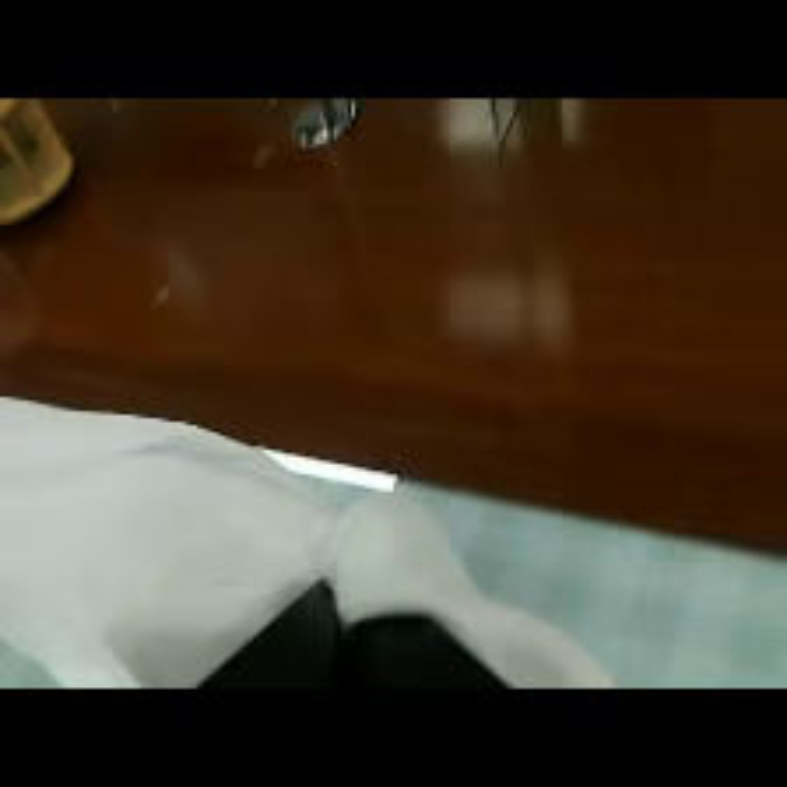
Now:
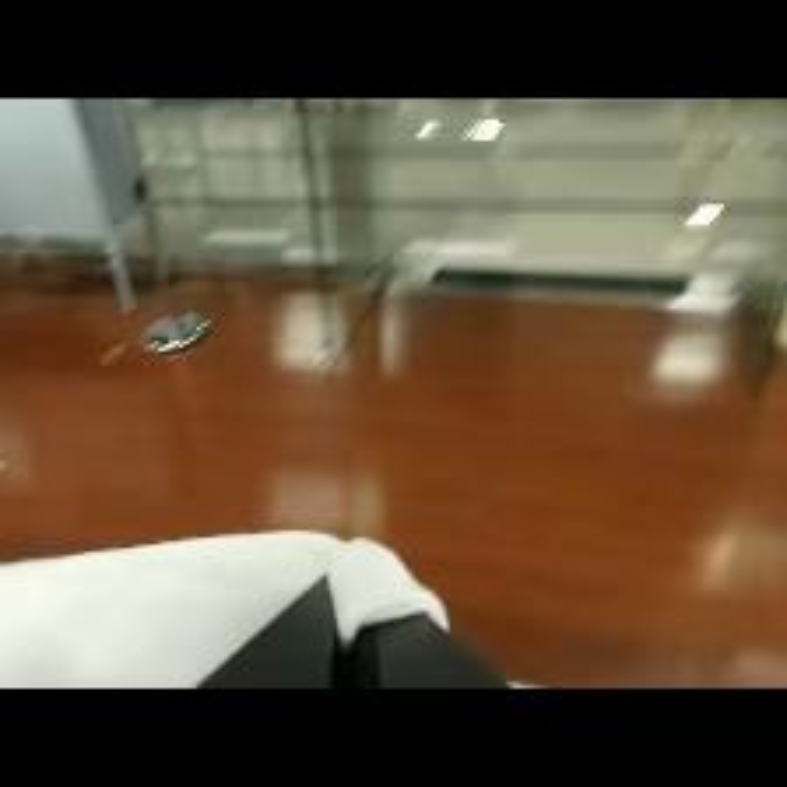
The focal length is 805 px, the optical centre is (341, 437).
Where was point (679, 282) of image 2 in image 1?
out of view
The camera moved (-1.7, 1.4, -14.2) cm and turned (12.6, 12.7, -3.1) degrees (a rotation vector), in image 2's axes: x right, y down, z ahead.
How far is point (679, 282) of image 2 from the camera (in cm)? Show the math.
Same point in image 1: out of view, so can't triangulate
Estimated depth ≈ 108.5 cm
